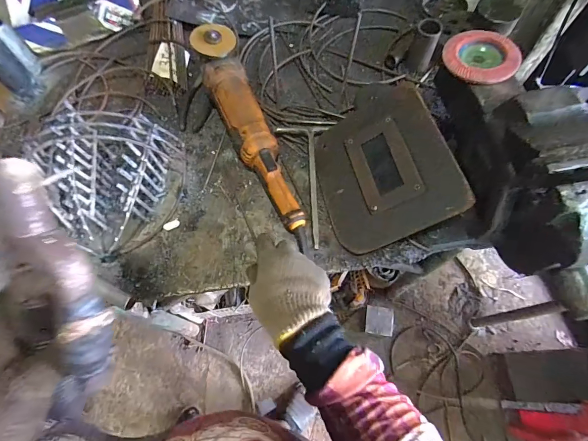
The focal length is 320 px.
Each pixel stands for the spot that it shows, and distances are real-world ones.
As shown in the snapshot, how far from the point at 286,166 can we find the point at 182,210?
0.596 ft

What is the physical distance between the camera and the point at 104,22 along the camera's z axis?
25.27 inches

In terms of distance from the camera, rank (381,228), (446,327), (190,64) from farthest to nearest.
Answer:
(446,327) > (190,64) > (381,228)

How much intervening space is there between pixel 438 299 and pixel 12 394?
1321 millimetres

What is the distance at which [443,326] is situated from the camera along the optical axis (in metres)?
1.24

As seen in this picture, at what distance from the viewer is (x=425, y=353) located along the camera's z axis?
1.21 m

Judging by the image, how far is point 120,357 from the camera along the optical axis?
123.7 centimetres

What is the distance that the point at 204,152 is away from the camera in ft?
1.85

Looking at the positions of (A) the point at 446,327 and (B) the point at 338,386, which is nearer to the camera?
(B) the point at 338,386

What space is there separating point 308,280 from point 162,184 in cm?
30.7

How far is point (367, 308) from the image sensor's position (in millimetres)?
1201

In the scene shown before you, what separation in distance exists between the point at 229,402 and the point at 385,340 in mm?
622

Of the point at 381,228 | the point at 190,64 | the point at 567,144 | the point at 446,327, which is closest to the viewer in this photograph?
the point at 567,144

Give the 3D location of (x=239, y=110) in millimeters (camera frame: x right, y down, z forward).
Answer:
(-87, -176, 519)

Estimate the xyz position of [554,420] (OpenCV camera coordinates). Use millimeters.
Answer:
(807, 621, 1008)

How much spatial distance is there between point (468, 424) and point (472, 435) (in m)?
0.03

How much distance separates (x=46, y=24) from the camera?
2.018ft

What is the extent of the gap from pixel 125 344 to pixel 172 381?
240 millimetres

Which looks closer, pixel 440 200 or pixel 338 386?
pixel 338 386

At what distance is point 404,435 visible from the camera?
0.991 feet

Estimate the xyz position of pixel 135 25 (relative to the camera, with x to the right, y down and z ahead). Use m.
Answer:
(-0.326, -0.401, 0.669)

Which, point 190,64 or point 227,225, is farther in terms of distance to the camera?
point 190,64

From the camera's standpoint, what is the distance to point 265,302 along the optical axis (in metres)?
0.38
